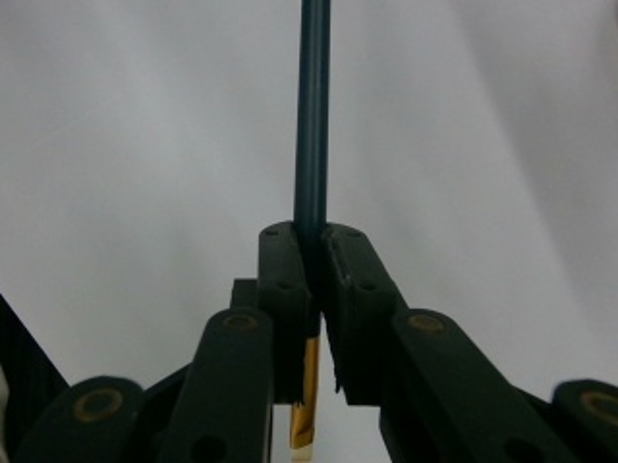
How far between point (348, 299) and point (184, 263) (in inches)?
4.75

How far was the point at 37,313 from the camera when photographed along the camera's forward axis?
17.6 centimetres

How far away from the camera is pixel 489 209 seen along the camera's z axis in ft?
0.593

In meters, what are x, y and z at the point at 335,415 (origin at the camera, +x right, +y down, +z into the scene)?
(0.012, 0.086, 0.197)

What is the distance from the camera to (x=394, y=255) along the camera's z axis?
18.2 cm

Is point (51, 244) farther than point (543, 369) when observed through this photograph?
No

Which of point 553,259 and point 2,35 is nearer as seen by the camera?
point 2,35

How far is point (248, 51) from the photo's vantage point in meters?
0.160

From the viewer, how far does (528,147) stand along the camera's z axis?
0.176m

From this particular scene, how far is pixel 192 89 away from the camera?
0.530ft

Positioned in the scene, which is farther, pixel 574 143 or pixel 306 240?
pixel 574 143

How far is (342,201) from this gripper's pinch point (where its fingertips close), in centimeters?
6.7

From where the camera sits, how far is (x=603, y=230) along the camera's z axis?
7.33 inches

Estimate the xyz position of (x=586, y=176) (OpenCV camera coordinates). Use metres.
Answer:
(0.113, -0.023, 0.180)

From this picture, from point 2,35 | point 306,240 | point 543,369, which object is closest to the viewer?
point 306,240

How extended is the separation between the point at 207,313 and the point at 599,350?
0.578 feet

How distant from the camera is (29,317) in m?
0.176

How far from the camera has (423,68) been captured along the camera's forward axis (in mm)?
166

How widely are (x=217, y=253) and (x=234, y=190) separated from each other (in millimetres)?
28

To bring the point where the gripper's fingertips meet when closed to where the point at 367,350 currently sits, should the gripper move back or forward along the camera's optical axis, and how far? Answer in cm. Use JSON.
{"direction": "back", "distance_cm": 3.9}

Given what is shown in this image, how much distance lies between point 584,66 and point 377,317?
15.7 cm

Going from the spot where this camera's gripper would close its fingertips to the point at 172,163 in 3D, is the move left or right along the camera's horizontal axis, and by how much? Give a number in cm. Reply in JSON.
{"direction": "left", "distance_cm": 5.5}

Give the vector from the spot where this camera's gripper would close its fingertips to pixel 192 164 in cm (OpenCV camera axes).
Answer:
(-4.7, -3.4, 5.5)

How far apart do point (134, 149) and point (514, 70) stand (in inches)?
6.03

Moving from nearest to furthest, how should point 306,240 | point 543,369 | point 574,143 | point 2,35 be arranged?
point 306,240 → point 2,35 → point 574,143 → point 543,369

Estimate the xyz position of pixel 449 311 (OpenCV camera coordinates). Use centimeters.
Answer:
(6.1, 3.5, 19.0)

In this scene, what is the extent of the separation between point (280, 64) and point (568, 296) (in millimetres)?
158
